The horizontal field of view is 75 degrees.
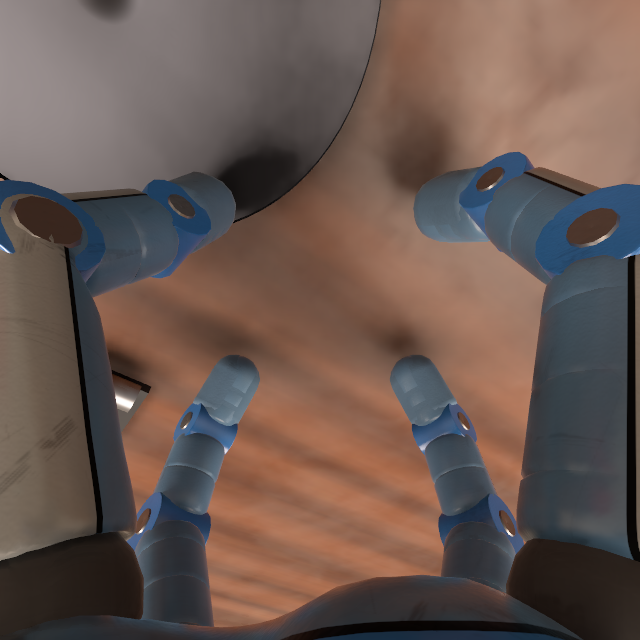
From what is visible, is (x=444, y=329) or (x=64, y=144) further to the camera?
(x=444, y=329)

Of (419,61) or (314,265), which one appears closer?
(419,61)

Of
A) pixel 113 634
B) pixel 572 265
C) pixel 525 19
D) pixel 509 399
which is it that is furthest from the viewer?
pixel 509 399

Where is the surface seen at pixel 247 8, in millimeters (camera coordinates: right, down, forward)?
(-17, -74, 99)

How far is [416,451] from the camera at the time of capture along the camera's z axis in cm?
21.8

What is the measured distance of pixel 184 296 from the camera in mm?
157

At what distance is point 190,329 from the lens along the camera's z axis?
0.167m

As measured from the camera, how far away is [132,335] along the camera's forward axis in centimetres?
16.9

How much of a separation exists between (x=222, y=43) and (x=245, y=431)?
0.535 ft

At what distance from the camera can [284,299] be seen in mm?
157

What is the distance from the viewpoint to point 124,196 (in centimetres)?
8.1

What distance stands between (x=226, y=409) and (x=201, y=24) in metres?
0.112

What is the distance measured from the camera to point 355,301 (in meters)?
0.158

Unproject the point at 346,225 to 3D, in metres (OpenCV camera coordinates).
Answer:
(0.009, -0.031, 0.138)

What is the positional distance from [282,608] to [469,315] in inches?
13.36

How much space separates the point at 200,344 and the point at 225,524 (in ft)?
0.515

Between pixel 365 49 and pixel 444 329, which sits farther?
pixel 444 329

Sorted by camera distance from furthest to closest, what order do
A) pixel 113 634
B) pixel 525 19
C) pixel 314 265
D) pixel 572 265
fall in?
1. pixel 314 265
2. pixel 525 19
3. pixel 572 265
4. pixel 113 634

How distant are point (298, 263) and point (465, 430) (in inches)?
3.19

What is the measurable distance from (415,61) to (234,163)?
0.183 ft

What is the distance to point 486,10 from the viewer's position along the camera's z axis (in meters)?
0.102

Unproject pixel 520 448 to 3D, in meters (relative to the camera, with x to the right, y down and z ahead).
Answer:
(0.103, 0.066, 0.215)

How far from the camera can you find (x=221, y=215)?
0.351 ft
